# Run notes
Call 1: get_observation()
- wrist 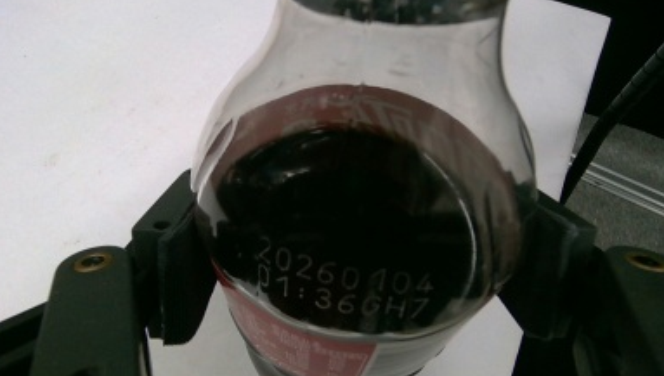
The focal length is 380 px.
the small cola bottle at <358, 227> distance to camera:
6.4 centimetres.
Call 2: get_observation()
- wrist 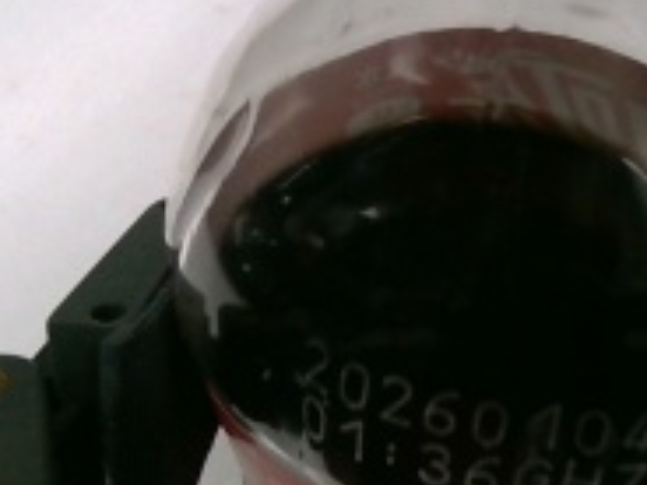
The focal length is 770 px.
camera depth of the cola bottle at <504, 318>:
6.2 centimetres.
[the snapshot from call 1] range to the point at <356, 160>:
6.3 centimetres.
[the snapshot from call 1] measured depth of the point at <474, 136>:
6.7 centimetres.
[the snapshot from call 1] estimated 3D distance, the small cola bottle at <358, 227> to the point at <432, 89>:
2.6 centimetres.
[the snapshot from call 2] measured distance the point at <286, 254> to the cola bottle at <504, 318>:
2.0 centimetres.
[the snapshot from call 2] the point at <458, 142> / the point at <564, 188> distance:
0.9 centimetres.
